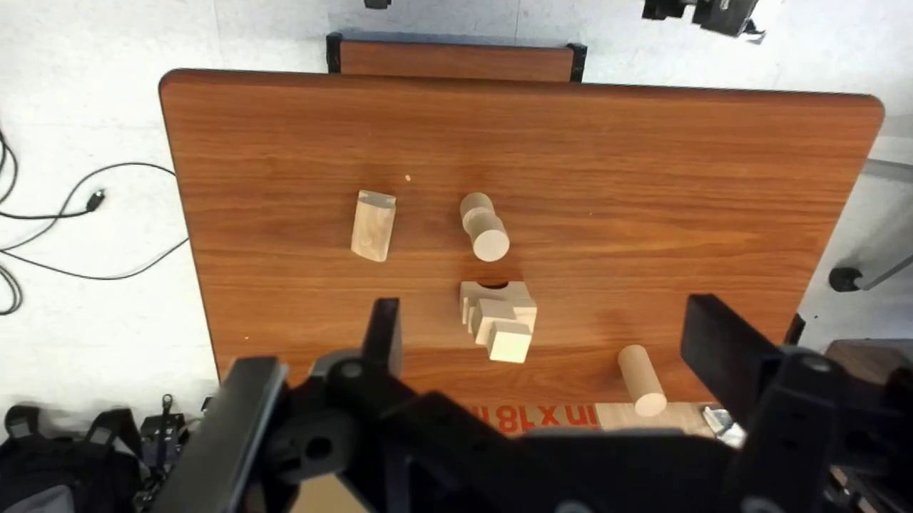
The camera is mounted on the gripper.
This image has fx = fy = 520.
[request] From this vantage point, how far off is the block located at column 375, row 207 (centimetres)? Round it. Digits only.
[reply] 43
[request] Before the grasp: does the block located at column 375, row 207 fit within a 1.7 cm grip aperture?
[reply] No
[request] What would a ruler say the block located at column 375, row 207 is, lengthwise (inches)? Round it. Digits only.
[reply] 2
